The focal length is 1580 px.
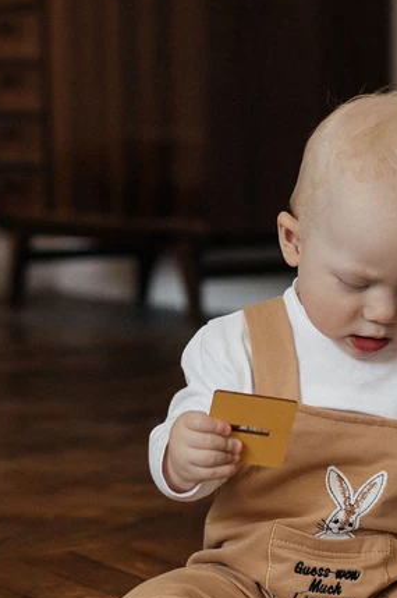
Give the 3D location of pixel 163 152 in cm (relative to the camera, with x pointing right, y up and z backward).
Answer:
(-9, 38, -416)

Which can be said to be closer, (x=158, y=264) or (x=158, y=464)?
(x=158, y=464)

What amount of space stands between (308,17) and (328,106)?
23cm

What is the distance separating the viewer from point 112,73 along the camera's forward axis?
14.5 feet

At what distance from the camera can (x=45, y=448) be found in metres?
2.62

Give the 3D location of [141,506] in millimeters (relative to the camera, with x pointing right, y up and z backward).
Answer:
(-78, -283, -2156)

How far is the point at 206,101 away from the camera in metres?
3.96

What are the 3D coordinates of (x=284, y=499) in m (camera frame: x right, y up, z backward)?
(0.08, -0.18, -1.38)

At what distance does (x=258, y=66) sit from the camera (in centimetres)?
398

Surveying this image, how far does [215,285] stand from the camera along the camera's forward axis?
15.5ft

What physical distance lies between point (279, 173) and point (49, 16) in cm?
110

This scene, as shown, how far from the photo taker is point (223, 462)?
1282mm

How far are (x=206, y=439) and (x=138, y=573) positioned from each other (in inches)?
21.9

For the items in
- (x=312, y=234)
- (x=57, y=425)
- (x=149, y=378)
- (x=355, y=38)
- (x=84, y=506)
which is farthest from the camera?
(x=355, y=38)

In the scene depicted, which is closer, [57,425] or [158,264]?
[57,425]

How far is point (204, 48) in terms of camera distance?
156 inches

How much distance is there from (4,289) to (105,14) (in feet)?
4.97

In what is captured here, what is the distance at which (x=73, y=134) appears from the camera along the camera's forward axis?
15.2 feet

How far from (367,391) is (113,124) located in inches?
122

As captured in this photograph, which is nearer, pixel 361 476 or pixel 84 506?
pixel 361 476

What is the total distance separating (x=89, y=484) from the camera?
91.1 inches

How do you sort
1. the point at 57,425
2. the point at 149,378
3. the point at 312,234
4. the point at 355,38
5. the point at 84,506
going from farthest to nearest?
the point at 355,38
the point at 149,378
the point at 57,425
the point at 84,506
the point at 312,234

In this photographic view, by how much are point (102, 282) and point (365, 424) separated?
13.7 ft
